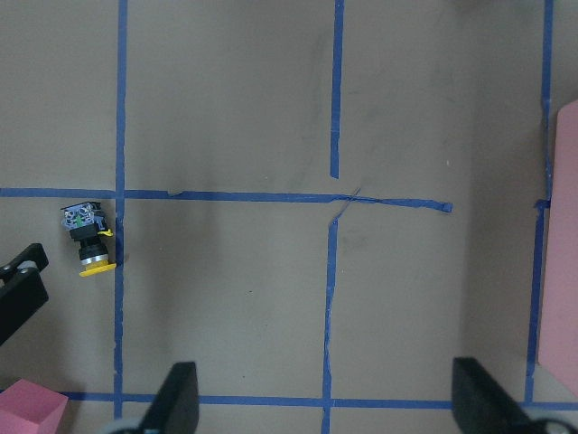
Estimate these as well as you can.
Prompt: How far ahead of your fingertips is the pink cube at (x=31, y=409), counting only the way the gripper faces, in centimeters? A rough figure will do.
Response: roughly 27 cm

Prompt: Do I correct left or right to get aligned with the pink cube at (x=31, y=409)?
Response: left

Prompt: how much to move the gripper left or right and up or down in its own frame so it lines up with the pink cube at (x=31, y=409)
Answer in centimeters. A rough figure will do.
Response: left 29 cm and down 18 cm

